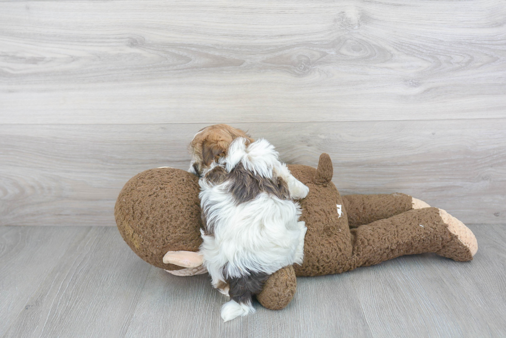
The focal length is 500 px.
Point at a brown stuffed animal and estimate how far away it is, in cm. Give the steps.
Location: (323, 215)
Opposite edges: (117, 218), (473, 236)
Apparent size = sqrt((473 - 117)^2 + (236 - 218)^2) = 356 px
Actual size: about 56.5 cm
Distance from the camera = focal length * actual size / apparent size = 500 * 56.5 / 356 = 79.4 cm
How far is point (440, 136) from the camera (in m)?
0.891
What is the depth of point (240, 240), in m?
0.694
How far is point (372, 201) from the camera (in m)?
0.881
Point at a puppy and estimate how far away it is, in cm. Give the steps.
Location: (245, 212)
Opposite edges: (234, 129), (253, 311)
Apparent size = sqrt((253 - 234)^2 + (311 - 129)^2) = 183 px
Actual size: about 26.4 cm
Distance from the camera = focal length * actual size / apparent size = 500 * 26.4 / 183 = 72.1 cm
